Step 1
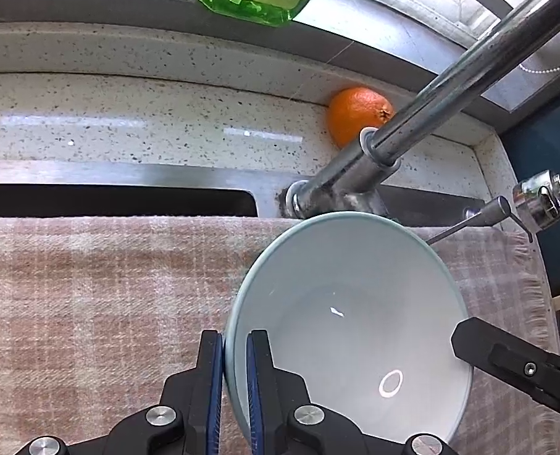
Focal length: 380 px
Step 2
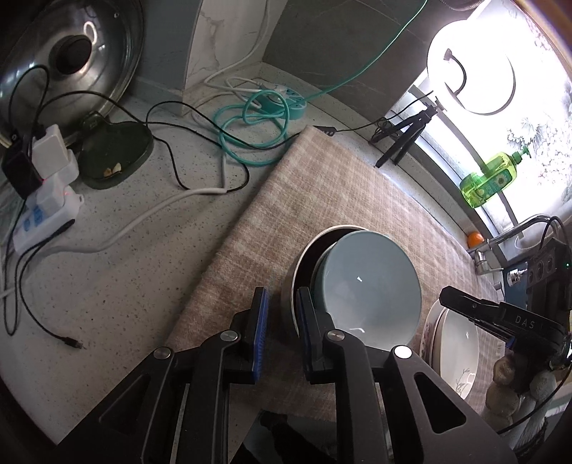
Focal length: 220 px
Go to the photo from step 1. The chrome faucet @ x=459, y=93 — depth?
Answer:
18.1 cm
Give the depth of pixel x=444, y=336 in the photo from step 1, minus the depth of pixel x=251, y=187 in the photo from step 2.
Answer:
-15.8 cm
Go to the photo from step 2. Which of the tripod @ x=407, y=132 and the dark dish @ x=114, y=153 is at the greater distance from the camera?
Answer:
The tripod
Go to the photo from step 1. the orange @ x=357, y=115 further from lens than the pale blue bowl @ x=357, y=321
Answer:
Yes
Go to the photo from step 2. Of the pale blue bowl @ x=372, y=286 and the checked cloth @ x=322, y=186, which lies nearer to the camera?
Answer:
The pale blue bowl
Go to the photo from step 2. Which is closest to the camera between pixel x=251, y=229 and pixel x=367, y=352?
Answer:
Pixel x=367, y=352
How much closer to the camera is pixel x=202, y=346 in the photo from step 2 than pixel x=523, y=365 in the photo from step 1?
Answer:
4.7 cm
